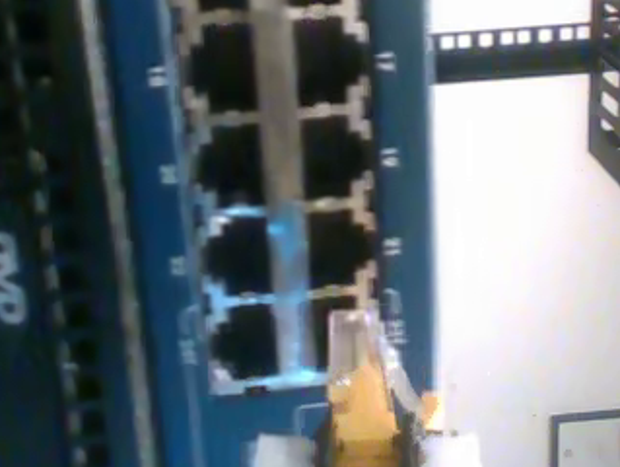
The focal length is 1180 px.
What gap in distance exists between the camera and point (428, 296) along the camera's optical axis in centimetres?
17.7

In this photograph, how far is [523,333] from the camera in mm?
4283

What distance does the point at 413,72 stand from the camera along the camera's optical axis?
16.3 cm

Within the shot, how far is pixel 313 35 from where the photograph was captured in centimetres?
16.0

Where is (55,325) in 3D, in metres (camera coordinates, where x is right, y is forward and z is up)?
(-0.034, 0.161, -0.012)

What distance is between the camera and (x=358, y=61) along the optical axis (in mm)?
162

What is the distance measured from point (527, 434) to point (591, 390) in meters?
0.325

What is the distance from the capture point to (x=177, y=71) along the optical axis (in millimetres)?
160

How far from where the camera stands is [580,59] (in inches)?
36.49

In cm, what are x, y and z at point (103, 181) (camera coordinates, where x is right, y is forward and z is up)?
(-2.7, 15.5, 0.7)

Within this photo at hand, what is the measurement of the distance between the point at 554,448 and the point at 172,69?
4631 mm

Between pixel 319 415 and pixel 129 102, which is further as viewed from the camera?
pixel 319 415

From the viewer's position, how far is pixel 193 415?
179mm

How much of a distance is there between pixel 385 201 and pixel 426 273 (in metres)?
0.013

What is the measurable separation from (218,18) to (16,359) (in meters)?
0.053

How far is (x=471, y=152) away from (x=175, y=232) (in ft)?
11.717

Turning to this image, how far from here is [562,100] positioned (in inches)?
138.30

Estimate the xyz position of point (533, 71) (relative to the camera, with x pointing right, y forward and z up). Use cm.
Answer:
(17.9, 93.8, 13.0)

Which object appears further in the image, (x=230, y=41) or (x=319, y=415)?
(x=319, y=415)

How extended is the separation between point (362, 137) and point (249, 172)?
0.017 metres
